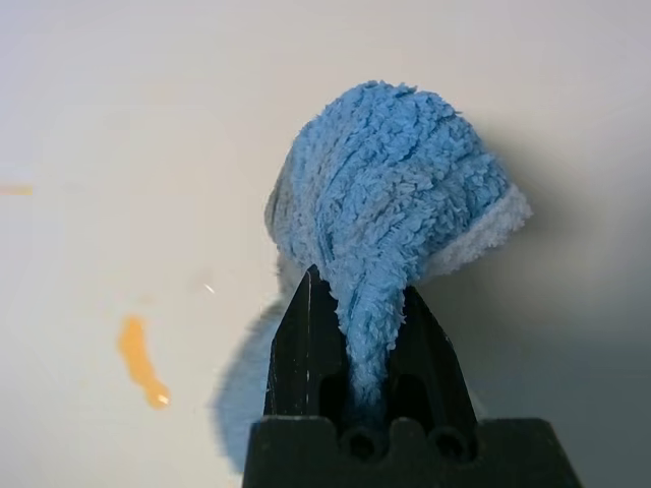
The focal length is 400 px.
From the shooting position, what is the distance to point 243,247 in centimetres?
20.1

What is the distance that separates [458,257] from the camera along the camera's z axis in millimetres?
99

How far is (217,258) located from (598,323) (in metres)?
0.17

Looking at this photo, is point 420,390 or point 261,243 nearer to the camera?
point 420,390

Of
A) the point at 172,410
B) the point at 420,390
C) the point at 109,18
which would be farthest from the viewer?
the point at 109,18

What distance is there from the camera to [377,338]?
8.1cm

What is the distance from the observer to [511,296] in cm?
14.8

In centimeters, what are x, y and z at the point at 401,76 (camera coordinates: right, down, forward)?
(3.8, -7.9, 18.8)

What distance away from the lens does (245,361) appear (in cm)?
18.5

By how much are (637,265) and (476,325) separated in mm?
55

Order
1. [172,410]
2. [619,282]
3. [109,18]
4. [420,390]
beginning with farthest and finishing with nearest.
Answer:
1. [109,18]
2. [172,410]
3. [619,282]
4. [420,390]

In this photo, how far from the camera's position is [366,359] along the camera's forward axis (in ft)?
0.26

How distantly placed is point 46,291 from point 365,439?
0.887 ft

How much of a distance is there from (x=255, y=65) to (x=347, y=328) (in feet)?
0.63

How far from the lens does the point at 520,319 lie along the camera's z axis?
0.475 ft

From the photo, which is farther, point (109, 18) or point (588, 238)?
point (109, 18)

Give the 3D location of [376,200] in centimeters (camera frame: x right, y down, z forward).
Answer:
(1.3, -1.0, 9.2)

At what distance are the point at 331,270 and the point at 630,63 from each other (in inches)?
5.63

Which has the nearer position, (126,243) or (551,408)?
(551,408)

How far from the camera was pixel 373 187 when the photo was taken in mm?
94

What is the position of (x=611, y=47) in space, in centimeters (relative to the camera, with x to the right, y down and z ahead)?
(11.1, -7.5, 15.1)

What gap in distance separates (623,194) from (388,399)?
0.12 metres

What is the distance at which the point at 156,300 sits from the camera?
0.22 meters
